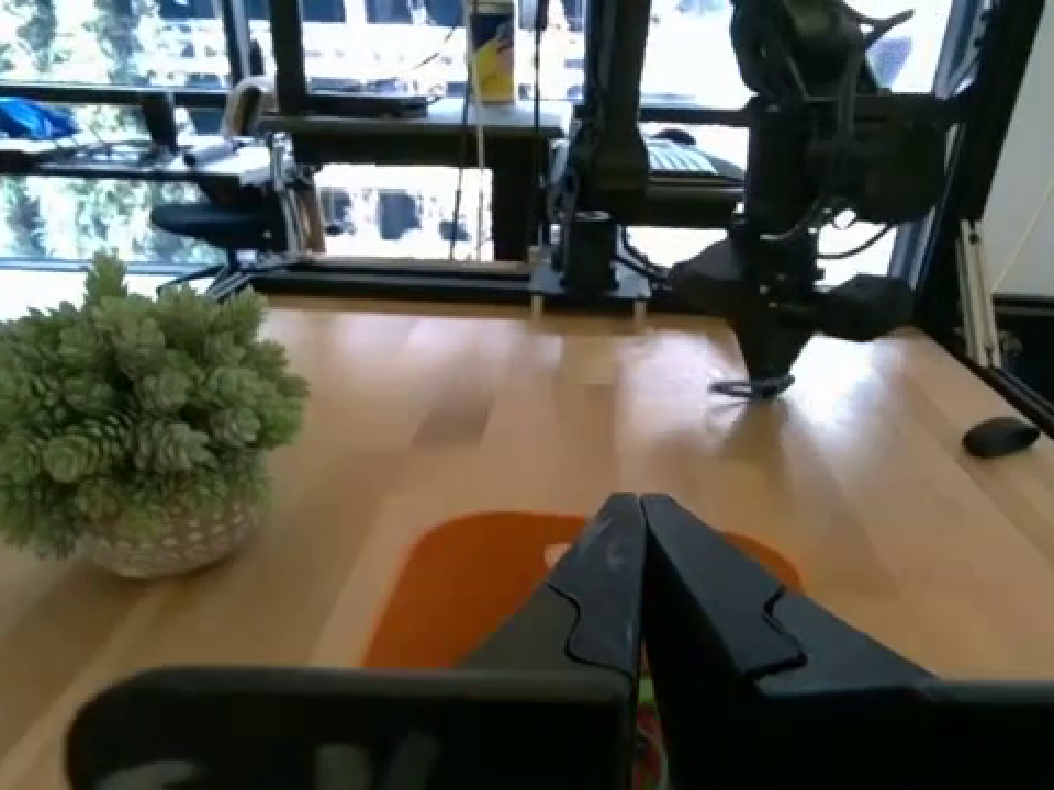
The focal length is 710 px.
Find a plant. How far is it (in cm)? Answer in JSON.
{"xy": [126, 398], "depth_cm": 30.0}
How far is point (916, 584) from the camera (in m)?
0.369
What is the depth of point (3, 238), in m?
3.540
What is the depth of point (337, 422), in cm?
51.0
